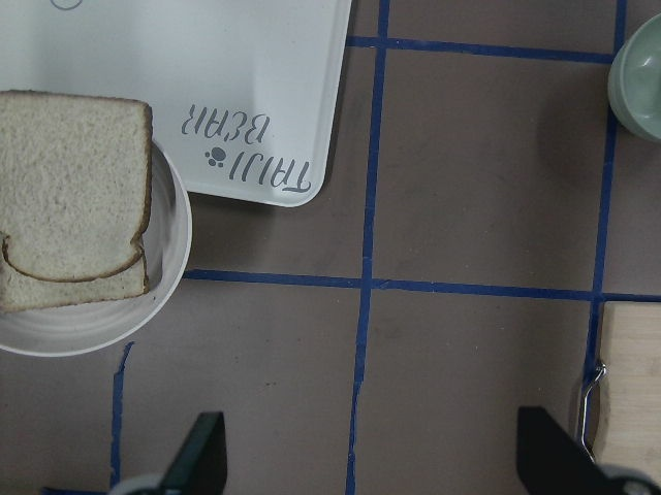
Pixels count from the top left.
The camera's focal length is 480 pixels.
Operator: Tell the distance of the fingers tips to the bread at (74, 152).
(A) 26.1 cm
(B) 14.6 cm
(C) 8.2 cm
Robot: A
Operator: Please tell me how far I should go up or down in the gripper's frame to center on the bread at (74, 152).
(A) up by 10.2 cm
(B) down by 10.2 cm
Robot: A
